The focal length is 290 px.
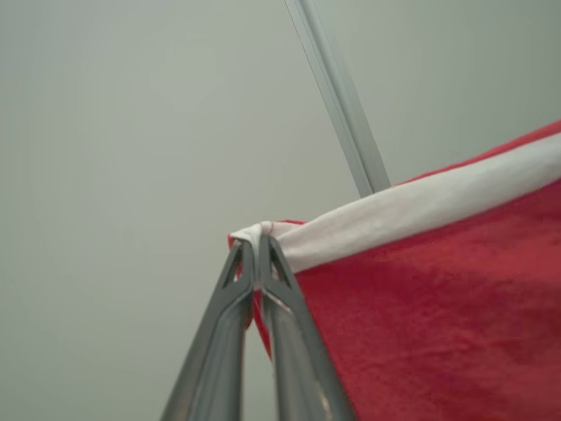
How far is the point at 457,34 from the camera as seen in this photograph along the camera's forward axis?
539 millimetres

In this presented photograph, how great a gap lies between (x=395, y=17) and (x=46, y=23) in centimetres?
58.4

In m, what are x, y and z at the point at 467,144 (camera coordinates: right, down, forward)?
(0.345, -0.122, 0.546)

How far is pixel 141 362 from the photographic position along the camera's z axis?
436mm

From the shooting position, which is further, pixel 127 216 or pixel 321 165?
pixel 321 165

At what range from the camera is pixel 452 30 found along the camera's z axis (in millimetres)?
537

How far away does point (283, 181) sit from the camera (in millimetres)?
523

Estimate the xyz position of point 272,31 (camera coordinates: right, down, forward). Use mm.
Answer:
(-16, -329, 532)

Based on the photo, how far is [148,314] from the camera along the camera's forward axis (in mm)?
446

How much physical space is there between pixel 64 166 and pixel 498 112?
76.1 centimetres

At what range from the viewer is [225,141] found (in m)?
0.50

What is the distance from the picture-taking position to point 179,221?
469 mm

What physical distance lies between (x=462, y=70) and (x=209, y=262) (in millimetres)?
570

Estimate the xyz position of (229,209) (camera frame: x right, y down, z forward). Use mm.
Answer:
(-89, -1, 493)

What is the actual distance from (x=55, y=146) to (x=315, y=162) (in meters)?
0.43

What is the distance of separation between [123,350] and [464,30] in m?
0.82

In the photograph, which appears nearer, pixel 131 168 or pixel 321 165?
pixel 131 168

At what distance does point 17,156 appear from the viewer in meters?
0.41

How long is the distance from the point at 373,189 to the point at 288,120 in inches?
8.22

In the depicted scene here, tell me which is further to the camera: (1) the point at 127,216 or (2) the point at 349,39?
(2) the point at 349,39

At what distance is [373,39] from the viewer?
520 mm
